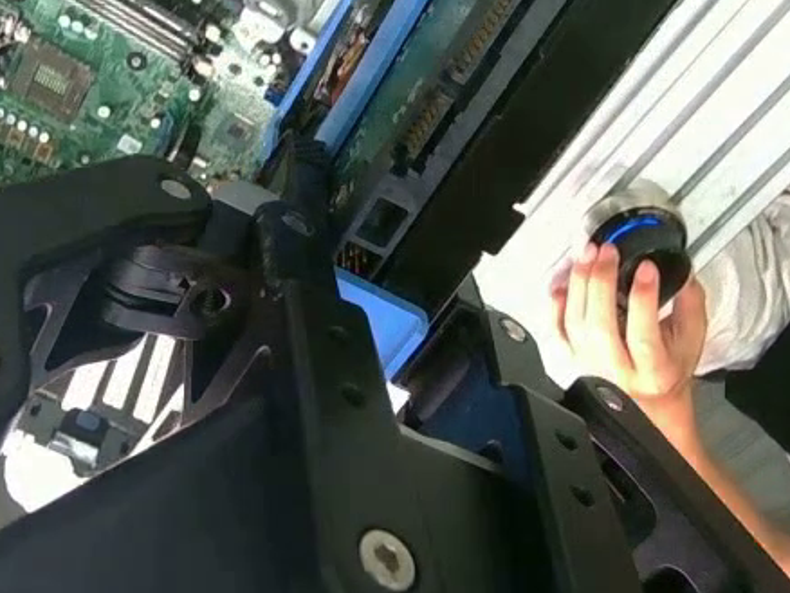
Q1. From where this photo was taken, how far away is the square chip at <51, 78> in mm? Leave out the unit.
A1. 426

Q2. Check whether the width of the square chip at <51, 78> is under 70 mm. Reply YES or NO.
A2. YES.

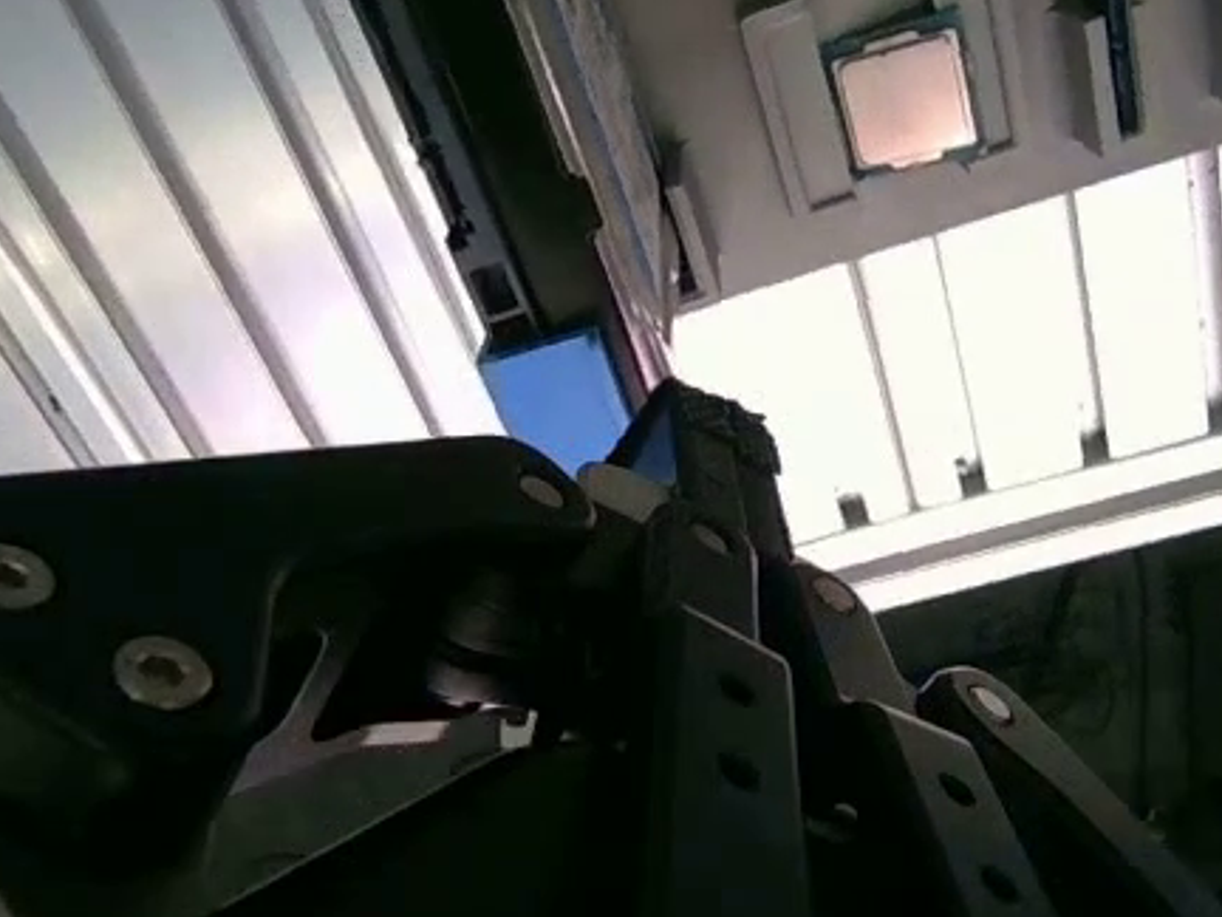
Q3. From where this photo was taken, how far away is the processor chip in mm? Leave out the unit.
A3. 289

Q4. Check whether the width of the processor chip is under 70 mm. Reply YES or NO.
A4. YES.

